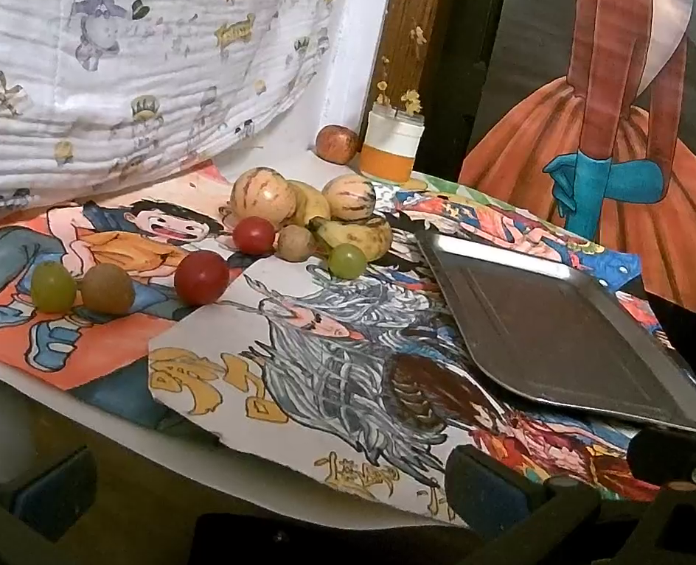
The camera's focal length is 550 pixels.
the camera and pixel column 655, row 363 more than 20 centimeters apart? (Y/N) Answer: Y.
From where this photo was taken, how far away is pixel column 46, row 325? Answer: Estimated at 22.8 centimeters.
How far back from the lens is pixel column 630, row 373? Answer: I'd say 37.0 centimeters.
